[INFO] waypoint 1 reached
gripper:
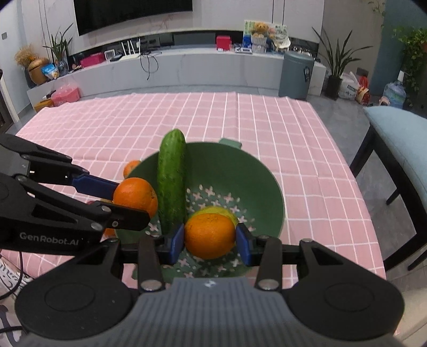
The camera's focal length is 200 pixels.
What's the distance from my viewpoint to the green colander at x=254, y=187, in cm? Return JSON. {"value_cm": 26.7}
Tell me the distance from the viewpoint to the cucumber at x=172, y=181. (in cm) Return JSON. {"value_cm": 23.6}
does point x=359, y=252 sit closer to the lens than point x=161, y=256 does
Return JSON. {"value": false}
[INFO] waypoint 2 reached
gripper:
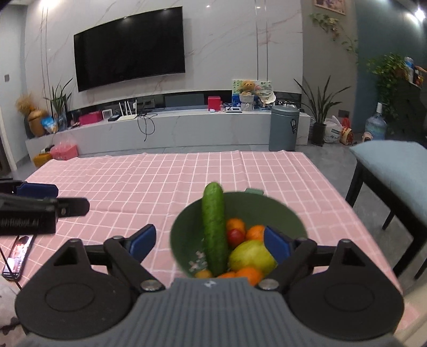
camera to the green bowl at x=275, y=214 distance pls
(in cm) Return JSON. {"value_cm": 31.8}
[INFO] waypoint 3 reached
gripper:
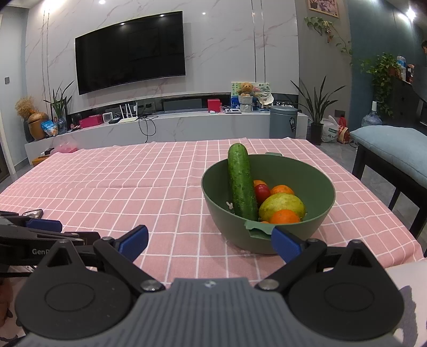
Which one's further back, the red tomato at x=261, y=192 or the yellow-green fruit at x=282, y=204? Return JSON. {"value": "red tomato"}
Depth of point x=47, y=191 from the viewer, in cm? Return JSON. {"value_cm": 42.6}
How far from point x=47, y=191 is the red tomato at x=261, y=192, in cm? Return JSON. {"value_cm": 55.2}
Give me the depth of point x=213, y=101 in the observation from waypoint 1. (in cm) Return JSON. {"value_cm": 53.5}
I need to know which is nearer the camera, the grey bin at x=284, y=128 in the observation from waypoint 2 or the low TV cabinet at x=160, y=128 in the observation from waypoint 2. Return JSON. {"value": "grey bin"}
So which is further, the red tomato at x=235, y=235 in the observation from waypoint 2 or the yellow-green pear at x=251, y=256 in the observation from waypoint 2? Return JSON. {"value": "red tomato"}
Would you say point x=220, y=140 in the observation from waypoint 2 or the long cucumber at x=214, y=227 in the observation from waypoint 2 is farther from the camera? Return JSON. {"value": "point x=220, y=140 in the observation from waypoint 2"}
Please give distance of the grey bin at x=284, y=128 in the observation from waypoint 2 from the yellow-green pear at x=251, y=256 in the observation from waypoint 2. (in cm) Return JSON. {"value_cm": 146.8}
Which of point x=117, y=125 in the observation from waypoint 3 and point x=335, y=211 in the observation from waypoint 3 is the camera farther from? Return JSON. {"value": "point x=117, y=125 in the observation from waypoint 3"}
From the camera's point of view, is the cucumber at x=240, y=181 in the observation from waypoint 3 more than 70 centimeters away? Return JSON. {"value": false}
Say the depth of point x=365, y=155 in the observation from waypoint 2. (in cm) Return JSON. {"value_cm": 49.1}
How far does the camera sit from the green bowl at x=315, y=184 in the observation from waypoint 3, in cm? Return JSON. {"value_cm": 29.2}
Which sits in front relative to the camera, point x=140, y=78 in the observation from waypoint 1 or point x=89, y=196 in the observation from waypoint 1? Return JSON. {"value": "point x=89, y=196 in the observation from waypoint 1"}
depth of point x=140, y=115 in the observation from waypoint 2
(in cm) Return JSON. {"value_cm": 180.6}
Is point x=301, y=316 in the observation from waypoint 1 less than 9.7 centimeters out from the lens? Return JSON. {"value": true}
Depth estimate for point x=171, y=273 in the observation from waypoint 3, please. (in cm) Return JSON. {"value_cm": 23.0}
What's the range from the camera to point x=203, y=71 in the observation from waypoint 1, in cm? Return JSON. {"value_cm": 151.0}
